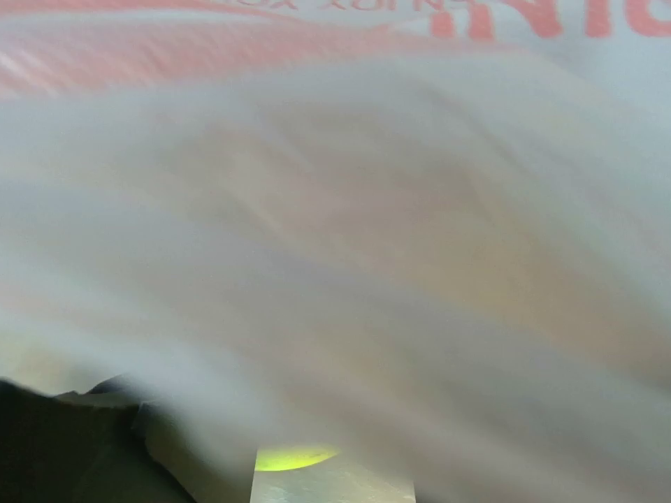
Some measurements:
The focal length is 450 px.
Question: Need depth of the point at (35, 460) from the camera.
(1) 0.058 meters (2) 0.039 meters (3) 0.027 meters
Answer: (2) 0.039 meters

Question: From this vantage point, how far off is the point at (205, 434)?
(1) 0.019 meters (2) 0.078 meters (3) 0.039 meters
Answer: (2) 0.078 meters

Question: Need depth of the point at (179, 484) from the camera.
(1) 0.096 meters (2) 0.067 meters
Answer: (2) 0.067 meters

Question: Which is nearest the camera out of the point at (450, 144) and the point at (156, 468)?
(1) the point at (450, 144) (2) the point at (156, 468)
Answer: (2) the point at (156, 468)

